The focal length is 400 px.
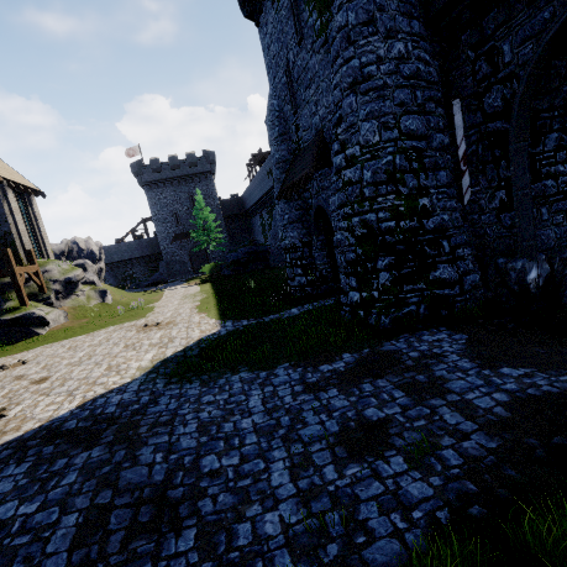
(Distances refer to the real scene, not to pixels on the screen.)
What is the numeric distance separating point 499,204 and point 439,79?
13.5 ft

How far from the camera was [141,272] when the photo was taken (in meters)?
63.1

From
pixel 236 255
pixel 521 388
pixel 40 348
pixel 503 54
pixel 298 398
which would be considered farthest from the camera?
pixel 236 255

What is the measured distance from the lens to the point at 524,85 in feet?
30.9

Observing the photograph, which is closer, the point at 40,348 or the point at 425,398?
the point at 425,398

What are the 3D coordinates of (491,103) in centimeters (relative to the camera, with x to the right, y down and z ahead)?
(570, -490, 1083)

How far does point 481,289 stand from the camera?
465 inches

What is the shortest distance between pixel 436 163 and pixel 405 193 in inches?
57.4

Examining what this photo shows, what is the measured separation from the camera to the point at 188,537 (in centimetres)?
456

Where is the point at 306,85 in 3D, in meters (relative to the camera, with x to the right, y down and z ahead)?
(0.93, -7.31, 15.22)

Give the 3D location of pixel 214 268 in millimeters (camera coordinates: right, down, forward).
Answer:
(-8115, -1656, 48122)

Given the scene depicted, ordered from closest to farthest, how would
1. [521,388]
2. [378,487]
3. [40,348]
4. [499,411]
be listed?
[378,487]
[499,411]
[521,388]
[40,348]

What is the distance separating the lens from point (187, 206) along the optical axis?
60.3m

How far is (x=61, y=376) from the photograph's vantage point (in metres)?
12.4

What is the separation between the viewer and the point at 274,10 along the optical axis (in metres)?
17.0

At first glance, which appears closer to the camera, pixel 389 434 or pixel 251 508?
pixel 251 508

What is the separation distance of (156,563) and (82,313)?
81.2 ft

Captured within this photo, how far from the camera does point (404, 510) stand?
4.19m

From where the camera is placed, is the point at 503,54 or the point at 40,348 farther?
the point at 40,348

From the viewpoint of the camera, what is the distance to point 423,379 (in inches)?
291

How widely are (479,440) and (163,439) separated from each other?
201 inches

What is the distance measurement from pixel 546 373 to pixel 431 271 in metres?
4.70

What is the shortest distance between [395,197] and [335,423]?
677cm
